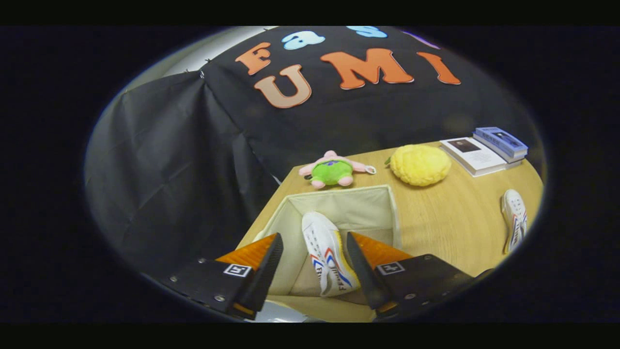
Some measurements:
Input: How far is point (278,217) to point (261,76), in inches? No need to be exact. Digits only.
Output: 31
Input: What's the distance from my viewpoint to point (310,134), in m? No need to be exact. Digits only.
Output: 0.80
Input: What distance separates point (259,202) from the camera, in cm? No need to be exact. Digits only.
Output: 109
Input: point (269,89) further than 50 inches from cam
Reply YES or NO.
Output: NO
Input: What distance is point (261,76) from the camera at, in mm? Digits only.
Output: 606
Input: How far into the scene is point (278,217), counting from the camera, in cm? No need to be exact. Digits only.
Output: 26
